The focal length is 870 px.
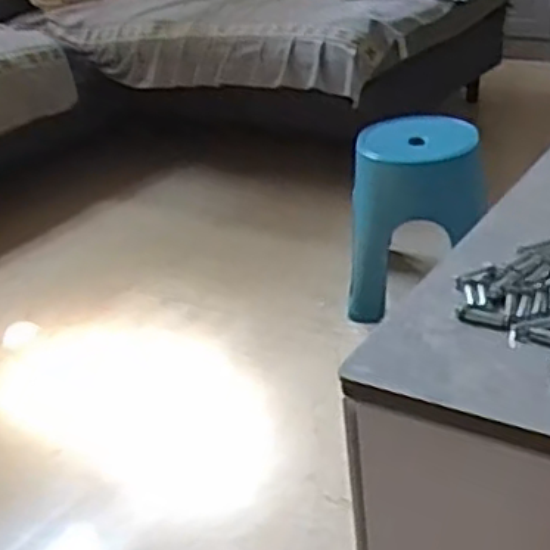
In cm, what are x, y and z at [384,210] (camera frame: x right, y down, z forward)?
(22.1, -13.1, 172.9)

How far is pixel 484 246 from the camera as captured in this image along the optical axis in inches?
37.27

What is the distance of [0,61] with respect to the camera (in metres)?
2.452

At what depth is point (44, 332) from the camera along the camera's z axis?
1934 millimetres

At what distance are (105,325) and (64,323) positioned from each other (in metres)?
0.172

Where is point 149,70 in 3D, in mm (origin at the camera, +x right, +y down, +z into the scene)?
(-354, -584, 2486)

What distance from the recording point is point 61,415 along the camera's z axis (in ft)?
5.951

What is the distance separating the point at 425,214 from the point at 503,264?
2.632ft

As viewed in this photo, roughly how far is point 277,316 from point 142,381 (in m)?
0.340

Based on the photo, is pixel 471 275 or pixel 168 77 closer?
pixel 471 275

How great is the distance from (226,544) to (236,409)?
2.495 feet

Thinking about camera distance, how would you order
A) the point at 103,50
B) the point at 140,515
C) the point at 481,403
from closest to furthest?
the point at 481,403 < the point at 140,515 < the point at 103,50

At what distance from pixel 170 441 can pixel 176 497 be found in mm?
133

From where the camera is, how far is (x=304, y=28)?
2.263 m

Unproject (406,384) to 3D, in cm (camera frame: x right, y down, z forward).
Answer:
(11.4, 9.4, 74.1)

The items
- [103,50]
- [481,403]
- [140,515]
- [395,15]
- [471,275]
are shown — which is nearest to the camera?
[481,403]

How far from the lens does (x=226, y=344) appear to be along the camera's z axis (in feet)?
6.548

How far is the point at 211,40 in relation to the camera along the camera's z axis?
7.769 ft

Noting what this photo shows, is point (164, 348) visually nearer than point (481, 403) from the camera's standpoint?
No

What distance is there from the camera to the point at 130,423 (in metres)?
1.909

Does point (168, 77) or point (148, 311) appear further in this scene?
point (168, 77)

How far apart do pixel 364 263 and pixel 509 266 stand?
843 mm

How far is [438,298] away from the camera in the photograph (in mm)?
862
